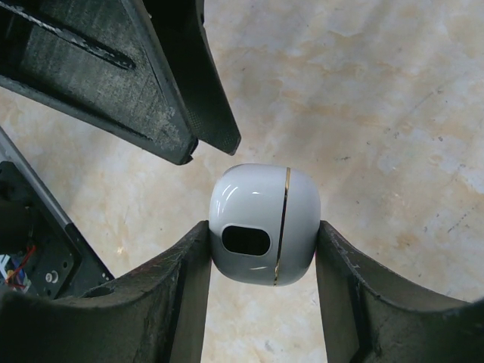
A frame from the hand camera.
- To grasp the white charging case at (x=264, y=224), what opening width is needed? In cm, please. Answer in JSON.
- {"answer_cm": 4.2}
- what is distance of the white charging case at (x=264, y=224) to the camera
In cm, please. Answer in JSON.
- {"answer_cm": 12.1}
